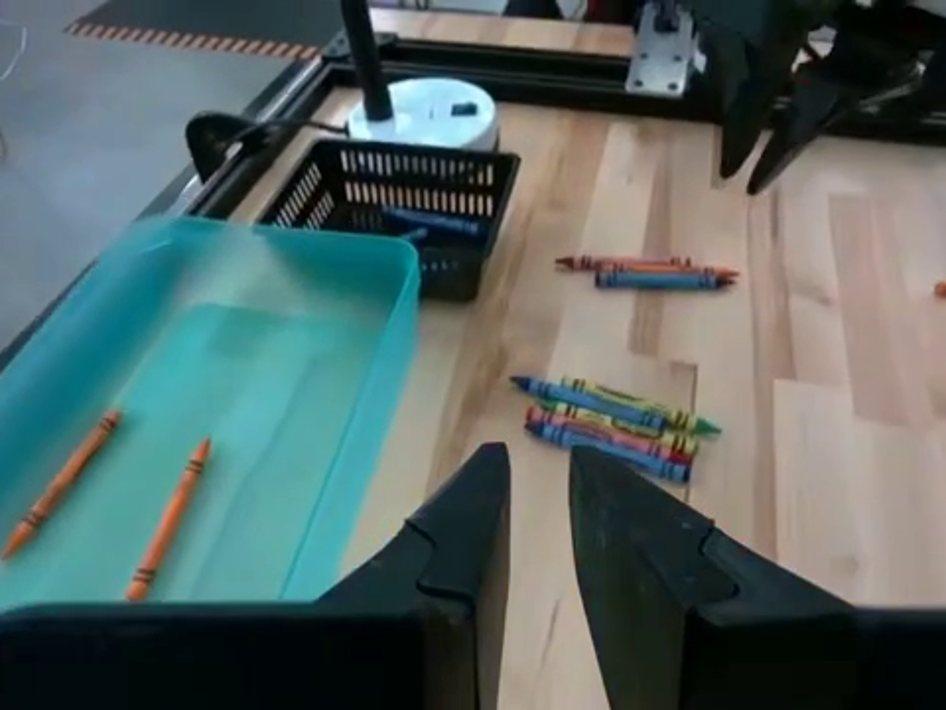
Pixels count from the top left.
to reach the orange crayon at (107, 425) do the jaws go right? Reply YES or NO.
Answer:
NO
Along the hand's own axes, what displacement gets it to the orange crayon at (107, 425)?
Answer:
226 millimetres to the left, 103 millimetres down, 232 millimetres forward
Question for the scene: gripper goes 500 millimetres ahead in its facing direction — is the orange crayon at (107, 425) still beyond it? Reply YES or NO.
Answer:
NO
